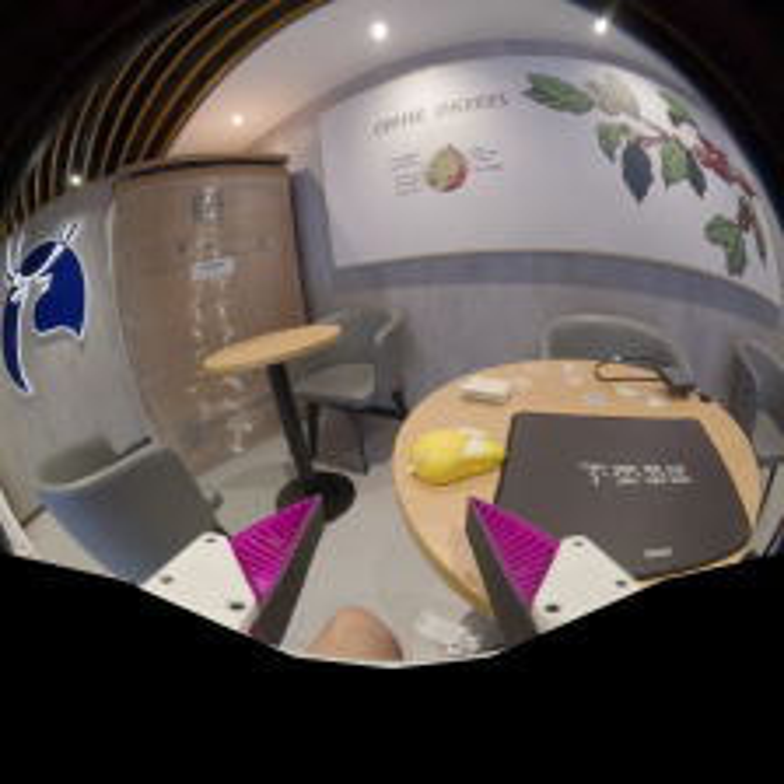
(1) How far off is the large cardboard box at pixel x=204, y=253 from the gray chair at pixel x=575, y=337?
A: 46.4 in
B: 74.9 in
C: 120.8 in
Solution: B: 74.9 in
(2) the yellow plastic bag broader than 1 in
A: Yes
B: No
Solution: A: Yes
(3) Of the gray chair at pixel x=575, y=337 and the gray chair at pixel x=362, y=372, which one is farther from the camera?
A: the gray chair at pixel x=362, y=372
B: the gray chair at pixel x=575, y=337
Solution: A: the gray chair at pixel x=362, y=372
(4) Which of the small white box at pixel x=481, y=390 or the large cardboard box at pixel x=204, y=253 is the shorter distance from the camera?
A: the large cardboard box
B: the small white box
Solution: B: the small white box
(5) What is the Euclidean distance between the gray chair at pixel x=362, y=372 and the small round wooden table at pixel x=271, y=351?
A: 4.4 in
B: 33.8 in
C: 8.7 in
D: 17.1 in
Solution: B: 33.8 in
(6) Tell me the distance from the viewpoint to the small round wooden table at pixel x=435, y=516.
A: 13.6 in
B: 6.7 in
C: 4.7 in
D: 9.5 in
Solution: D: 9.5 in
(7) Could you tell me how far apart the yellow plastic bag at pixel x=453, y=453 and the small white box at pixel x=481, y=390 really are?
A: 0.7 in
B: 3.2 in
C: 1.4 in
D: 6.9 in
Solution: D: 6.9 in
